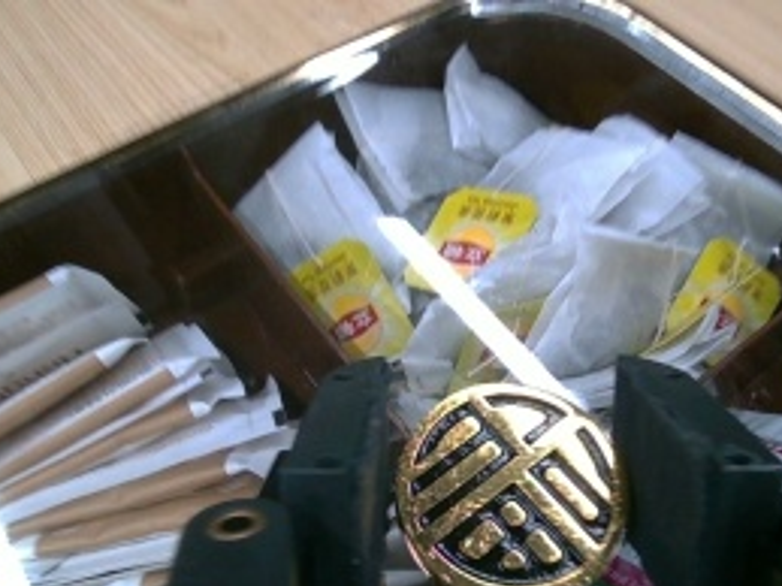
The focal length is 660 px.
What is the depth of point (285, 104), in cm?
17.4
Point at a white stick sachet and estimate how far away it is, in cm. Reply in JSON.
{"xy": [493, 119], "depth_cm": 19.2}
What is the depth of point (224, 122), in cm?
16.7
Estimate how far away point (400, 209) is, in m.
0.173
